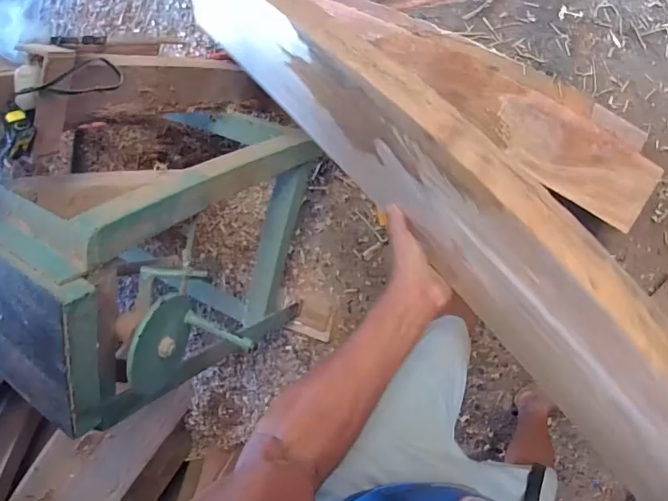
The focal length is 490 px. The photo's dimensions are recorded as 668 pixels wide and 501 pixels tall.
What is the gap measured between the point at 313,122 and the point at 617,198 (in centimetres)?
54.4

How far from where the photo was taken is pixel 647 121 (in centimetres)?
85.4

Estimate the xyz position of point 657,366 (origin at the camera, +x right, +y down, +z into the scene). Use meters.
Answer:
(0.266, 0.091, 0.332)

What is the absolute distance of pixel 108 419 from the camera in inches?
23.69

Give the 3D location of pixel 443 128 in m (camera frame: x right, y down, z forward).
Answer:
(0.104, -0.122, 0.466)

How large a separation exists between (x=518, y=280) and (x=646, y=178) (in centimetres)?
51.0

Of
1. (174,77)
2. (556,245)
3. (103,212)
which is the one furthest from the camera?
(174,77)

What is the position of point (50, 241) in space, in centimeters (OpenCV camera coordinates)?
(-35.5, -2.2, 53.9)

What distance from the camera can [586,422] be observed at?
0.435 m

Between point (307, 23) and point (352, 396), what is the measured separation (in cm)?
45.2

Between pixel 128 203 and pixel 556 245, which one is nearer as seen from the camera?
pixel 556 245

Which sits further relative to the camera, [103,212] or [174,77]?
[174,77]

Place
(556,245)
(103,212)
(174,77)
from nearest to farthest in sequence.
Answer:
(556,245)
(103,212)
(174,77)

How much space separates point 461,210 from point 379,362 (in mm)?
170

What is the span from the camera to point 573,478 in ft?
3.745

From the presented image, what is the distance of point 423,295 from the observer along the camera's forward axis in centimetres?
49.9

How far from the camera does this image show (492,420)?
1211mm

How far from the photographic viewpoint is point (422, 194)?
1.717 ft

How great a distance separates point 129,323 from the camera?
1.958 ft

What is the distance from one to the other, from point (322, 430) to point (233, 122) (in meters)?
0.786

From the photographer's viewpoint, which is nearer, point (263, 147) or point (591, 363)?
point (591, 363)

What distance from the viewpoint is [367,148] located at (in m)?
0.571

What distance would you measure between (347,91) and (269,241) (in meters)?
0.503
